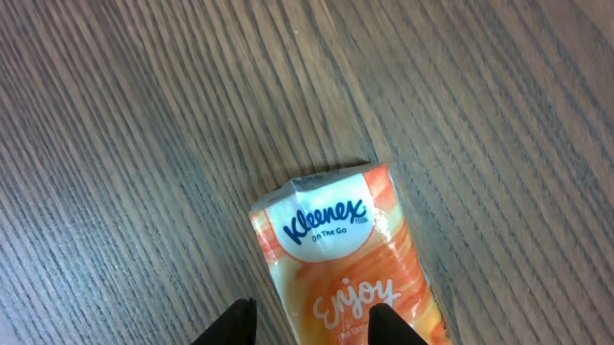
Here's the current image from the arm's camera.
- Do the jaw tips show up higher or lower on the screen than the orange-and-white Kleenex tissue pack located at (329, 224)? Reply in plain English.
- The jaw tips are lower in the 2D image.
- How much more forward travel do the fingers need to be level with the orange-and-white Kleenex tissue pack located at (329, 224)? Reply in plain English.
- Along the tool axis, the orange-and-white Kleenex tissue pack located at (329, 224) sits beyond the tool tip by 2.9 centimetres.
